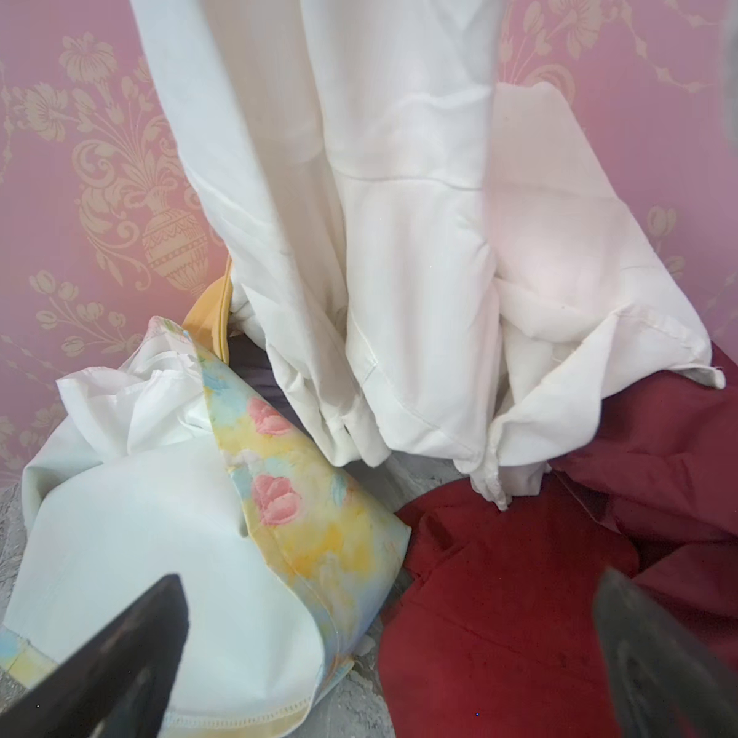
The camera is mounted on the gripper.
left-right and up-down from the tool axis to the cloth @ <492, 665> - 5 centimeters to the right / 13 centimeters down
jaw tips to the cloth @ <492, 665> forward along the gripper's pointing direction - 6 centimeters
